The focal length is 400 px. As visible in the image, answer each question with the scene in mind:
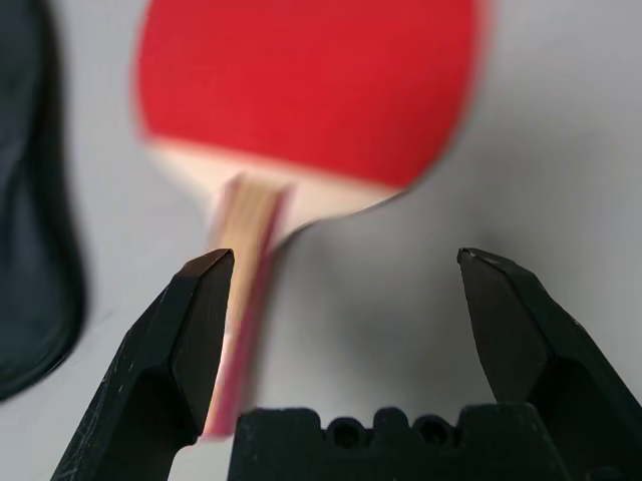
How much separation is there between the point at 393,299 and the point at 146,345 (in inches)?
4.28

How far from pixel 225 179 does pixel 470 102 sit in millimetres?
111

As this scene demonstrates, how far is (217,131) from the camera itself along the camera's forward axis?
17.8 cm

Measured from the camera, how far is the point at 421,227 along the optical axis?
164 mm

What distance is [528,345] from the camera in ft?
0.278

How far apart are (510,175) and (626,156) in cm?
4.4

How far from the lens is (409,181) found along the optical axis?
0.164 meters

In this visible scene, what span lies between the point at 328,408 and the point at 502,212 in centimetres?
10.7

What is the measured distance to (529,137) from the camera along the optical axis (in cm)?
16.0

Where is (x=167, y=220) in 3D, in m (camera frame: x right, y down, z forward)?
(-0.069, -0.009, 0.184)

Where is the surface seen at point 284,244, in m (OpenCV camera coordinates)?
(-0.014, 0.002, 0.173)

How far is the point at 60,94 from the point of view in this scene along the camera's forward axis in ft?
0.672

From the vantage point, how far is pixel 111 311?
7.25 inches

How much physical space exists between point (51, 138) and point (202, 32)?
9.6cm

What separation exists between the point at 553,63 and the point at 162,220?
0.184m

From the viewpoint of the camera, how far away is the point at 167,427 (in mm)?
77

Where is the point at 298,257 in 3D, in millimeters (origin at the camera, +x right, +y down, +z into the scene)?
(-7, 7, 171)

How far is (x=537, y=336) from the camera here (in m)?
0.081
